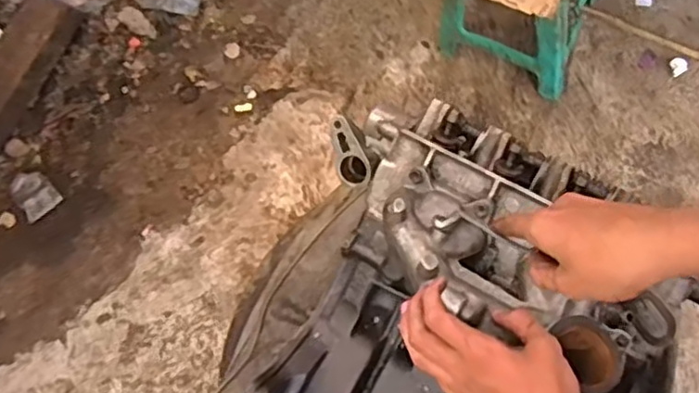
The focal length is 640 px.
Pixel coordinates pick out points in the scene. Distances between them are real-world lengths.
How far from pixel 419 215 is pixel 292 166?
37.70 inches

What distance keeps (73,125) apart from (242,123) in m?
0.384

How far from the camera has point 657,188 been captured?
135.9 cm

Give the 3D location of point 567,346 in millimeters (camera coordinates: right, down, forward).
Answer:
(189, 128, 548)

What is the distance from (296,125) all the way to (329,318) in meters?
0.925

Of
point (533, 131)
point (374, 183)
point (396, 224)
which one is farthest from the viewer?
point (533, 131)

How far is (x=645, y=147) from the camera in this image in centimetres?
137.8

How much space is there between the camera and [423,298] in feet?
1.729

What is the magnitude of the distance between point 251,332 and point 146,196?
2.490ft

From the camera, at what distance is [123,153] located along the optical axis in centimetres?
159.4

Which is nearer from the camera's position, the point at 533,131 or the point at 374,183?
the point at 374,183

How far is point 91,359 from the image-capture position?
4.825 feet

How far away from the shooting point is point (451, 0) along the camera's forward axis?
1.384 m

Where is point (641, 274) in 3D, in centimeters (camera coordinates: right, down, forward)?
(17.9, 4.8, 37.6)

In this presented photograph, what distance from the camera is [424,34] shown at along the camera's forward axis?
1.564 meters

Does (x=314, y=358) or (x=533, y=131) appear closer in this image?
(x=314, y=358)

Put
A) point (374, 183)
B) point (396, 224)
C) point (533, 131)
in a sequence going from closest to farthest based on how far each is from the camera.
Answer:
point (396, 224) → point (374, 183) → point (533, 131)

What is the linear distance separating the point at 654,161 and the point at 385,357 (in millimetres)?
973

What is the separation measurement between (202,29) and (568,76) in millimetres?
906

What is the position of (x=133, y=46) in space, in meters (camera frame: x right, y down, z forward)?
(-0.513, -0.371, 1.636)

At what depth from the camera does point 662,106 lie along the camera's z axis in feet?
4.574

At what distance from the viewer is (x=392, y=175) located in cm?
65.8

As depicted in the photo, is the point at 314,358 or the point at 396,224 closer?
the point at 396,224
